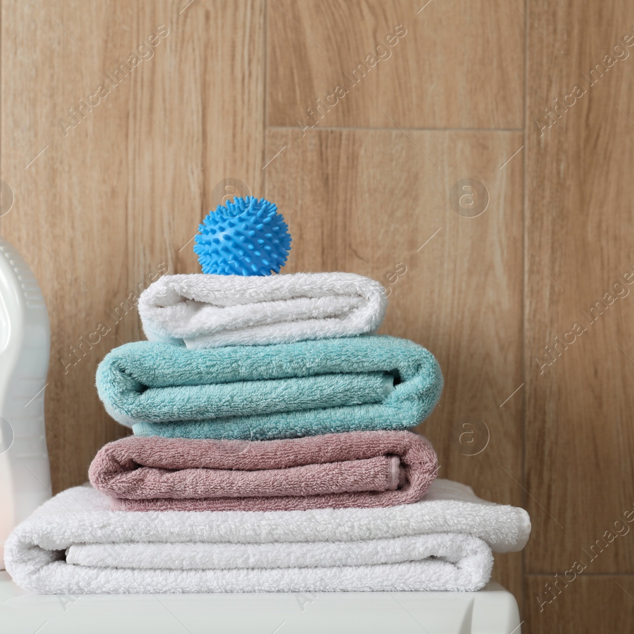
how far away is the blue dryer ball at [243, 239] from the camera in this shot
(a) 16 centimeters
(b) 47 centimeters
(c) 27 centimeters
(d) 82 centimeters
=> (d)
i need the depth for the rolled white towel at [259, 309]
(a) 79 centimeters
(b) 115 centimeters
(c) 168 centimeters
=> (a)
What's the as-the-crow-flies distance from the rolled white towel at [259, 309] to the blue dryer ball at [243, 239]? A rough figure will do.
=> 6 centimeters
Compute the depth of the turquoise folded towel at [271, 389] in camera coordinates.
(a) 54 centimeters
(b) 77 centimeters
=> (b)
